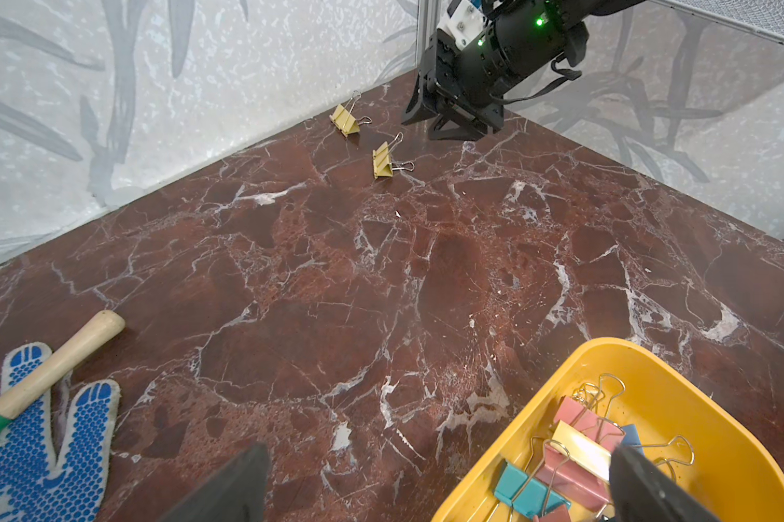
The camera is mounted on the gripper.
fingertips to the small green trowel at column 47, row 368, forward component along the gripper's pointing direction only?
~14.8 centimeters
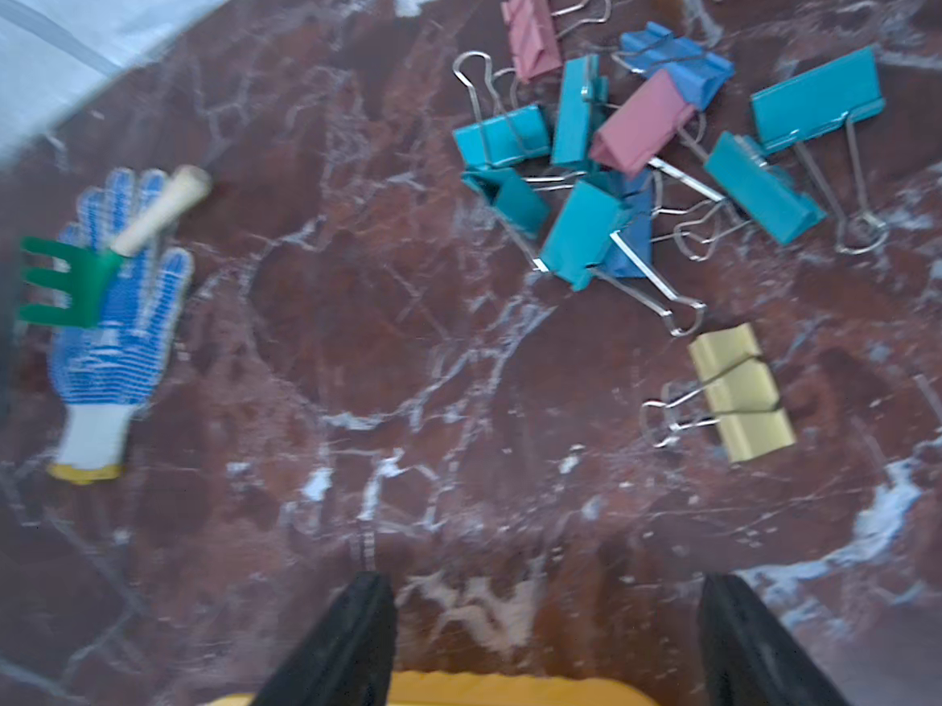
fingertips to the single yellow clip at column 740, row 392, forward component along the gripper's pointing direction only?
~12.6 centimeters
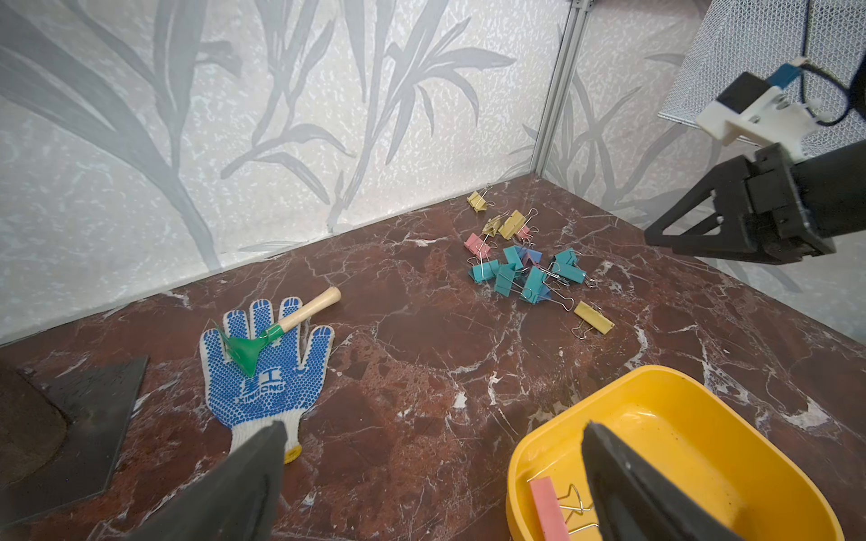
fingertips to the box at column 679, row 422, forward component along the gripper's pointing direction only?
~16.1 centimeters
